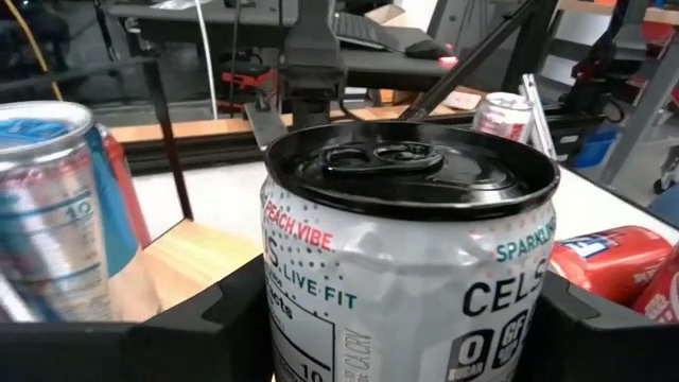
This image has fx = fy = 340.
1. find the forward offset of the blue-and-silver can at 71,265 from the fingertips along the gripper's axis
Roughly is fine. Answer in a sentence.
The forward offset of the blue-and-silver can at 71,265 from the gripper's fingertips along the gripper's axis is 0.03 metres.
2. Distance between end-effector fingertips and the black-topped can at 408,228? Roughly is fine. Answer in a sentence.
The black-topped can at 408,228 sits 0.06 metres from the gripper's fingertips.
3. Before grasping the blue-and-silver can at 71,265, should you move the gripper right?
nope
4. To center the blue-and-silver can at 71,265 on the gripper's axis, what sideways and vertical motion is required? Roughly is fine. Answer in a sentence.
The in-plane displacement from the gripper axis to the blue-and-silver can at 71,265 amounts to 0.13 metres to the left and 0.02 metres down.
